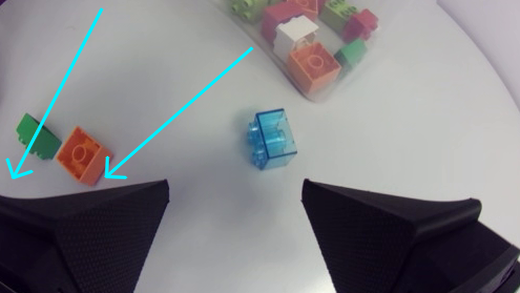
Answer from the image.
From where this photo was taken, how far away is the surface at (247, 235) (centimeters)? 15.3 cm
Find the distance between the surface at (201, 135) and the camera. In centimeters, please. 17.2 cm
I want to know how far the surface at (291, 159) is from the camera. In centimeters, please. 15.9 cm
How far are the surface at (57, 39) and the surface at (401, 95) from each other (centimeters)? 39.5 cm
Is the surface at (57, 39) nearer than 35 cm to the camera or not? yes
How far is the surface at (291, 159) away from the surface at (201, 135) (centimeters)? 6.7 cm
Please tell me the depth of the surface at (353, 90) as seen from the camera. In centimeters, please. 20.4 cm
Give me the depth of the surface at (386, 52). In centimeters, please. 23.0 cm
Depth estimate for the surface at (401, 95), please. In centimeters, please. 21.1 cm
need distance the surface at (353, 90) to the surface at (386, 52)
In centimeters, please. 8.4 cm
